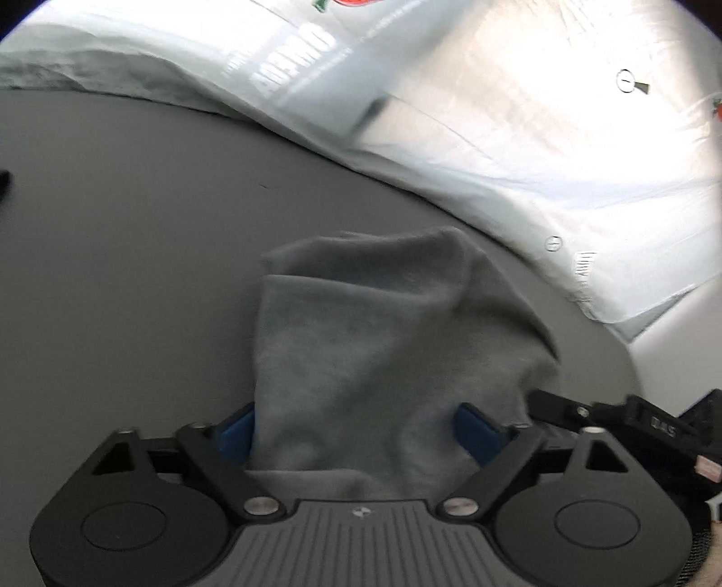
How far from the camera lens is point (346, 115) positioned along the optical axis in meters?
0.260

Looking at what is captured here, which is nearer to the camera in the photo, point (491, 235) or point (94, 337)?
point (94, 337)

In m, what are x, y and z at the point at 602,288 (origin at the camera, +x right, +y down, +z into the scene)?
(0.480, -0.064, 0.555)

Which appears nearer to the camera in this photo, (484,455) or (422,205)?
(484,455)

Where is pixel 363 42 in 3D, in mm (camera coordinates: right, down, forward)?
(-1, -210, 190)

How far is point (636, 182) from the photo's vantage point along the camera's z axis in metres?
0.291

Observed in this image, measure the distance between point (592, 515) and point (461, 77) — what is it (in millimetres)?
289

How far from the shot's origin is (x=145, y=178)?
0.206 m

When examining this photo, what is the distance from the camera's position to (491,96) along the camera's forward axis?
0.741 ft

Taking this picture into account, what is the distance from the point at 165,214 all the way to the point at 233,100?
0.417ft

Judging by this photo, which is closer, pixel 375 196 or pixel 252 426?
pixel 252 426

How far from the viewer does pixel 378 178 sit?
0.341 m

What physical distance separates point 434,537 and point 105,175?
0.293m

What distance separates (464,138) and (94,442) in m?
0.365

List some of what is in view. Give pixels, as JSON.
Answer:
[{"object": "grey knit garment", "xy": [379, 343]}]

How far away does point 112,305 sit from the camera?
160 millimetres

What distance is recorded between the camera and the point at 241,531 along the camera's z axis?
5.1 cm

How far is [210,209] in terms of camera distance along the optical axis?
0.231 metres
